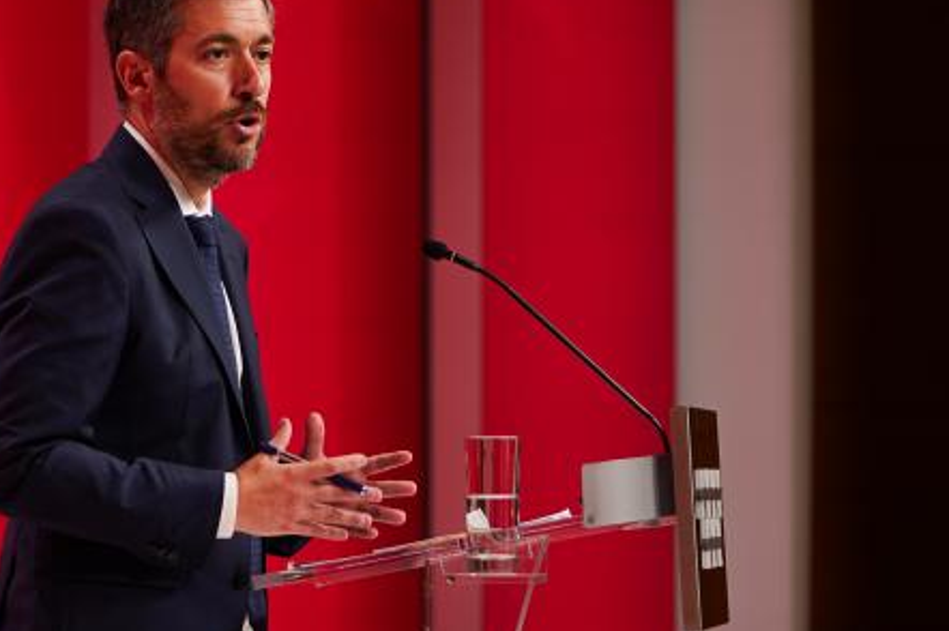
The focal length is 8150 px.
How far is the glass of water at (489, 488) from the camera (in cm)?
951.8
